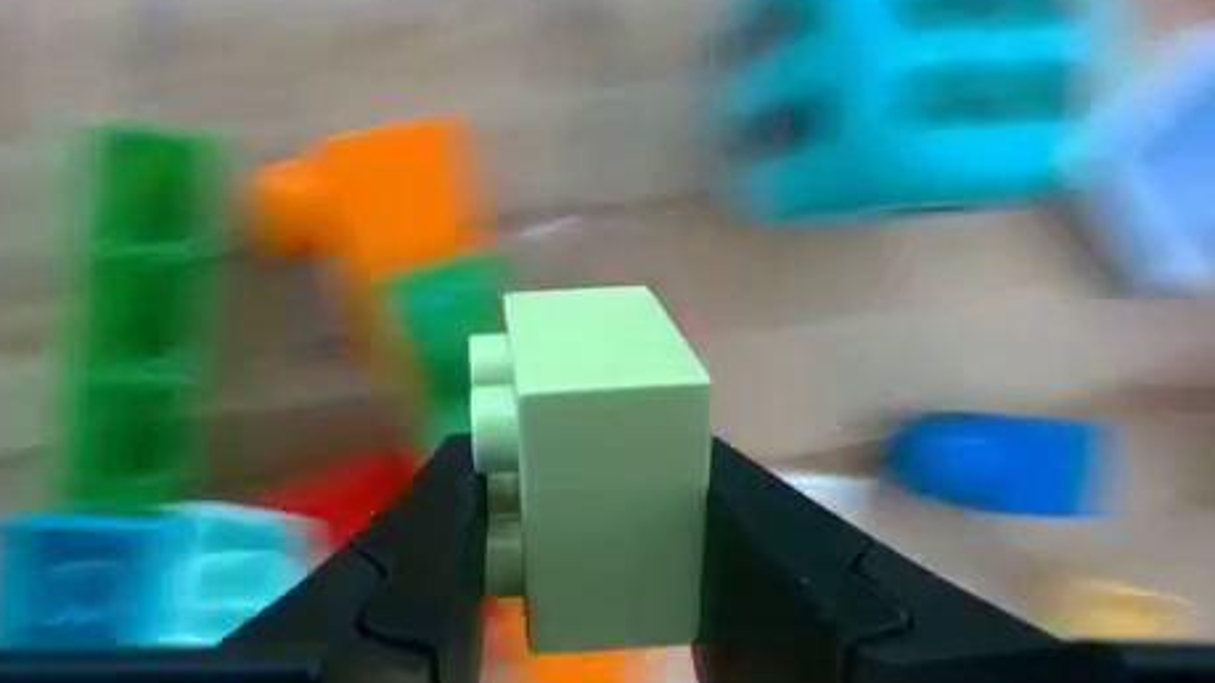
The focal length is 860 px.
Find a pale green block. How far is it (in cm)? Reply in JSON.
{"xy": [596, 456], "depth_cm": 8.6}
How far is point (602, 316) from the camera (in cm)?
10.5
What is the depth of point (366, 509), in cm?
22.3
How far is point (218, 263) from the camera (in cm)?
25.8
